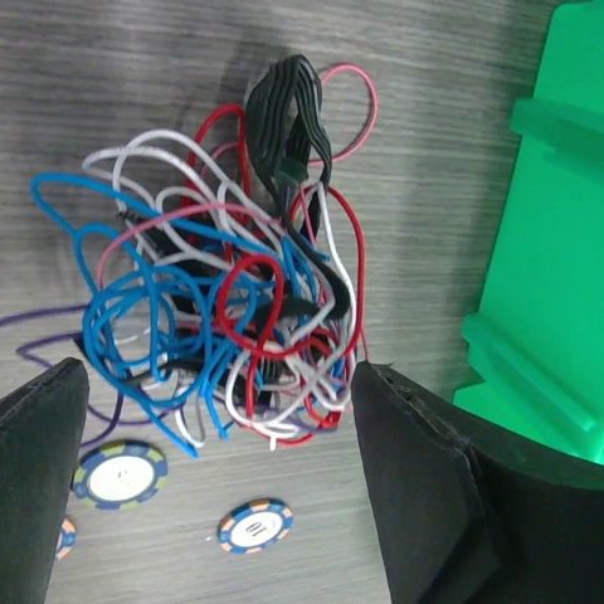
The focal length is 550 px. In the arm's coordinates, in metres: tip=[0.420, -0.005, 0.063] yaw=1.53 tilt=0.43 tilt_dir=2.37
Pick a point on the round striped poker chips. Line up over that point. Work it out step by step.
Round striped poker chips: at (120, 477)
Going straight down, the gripper lands at: (226, 370)
Offset right in the image ≈ -0.032 m
Offset up in the image ≈ -0.090 m
Image right, in the arm's axes = (cos(yaw), sin(yaw)) = (cos(1.53), sin(1.53)) = (0.041, 0.999)
Image up, in the arm's axes = (-sin(yaw), cos(yaw)) = (-0.999, 0.041)
Move = offset right × image right + offset up × image up = -0.032 × (0.041, 0.999) + (-0.090) × (-0.999, 0.041) = (0.089, -0.036) m
Target = tip + move = (0.420, -0.005) + (0.089, -0.036) = (0.509, -0.041) m
Distance to move = √(0.089² + (-0.036)²) = 0.096 m
Lined up before the move (within 0.02 m)? 0.096 ≥ 0.02, so no
